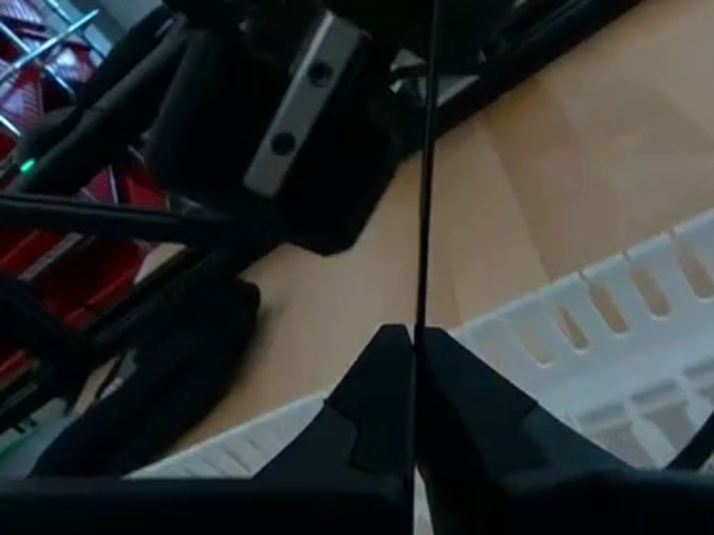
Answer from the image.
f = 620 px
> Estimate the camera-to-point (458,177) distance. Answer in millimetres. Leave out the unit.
373
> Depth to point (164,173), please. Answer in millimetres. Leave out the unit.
160
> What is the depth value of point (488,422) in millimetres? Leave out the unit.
72
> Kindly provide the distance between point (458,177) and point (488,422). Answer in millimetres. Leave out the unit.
312
